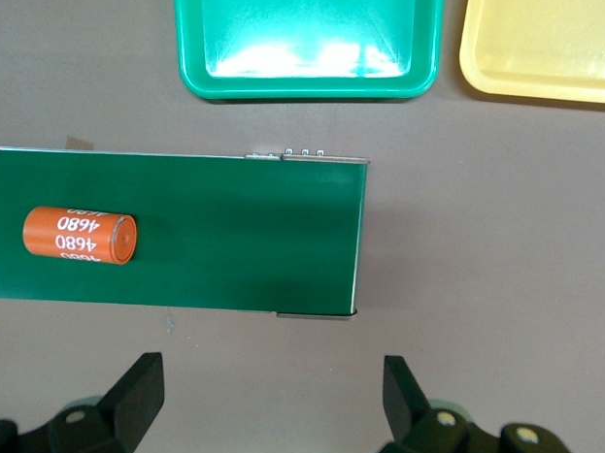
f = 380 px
Q1. Give me the depth of the spot at pixel 276,327. I need it in centimetres. Roughly is fine.
A1. 45 cm

Q2. Say the depth of the spot at pixel 556,165. I need it in centimetres. Roughly is fine.
A2. 40 cm

Q3. Quick one: depth of the spot at pixel 572,65 in centimetres? Roughly is fine.
A3. 38 cm

Q4. So how far away from us is the spot at pixel 256,171 in this picture in centimetres? Roughly is fine.
A4. 34 cm

Q5. Need depth of the spot at pixel 145,168 from the camera. I need it in centimetres. Roughly is fine.
A5. 34 cm

Q6. Say how far the spot at pixel 556,165 is from the spot at pixel 145,168. I need it in centimetres. Roughly is fine.
A6. 42 cm

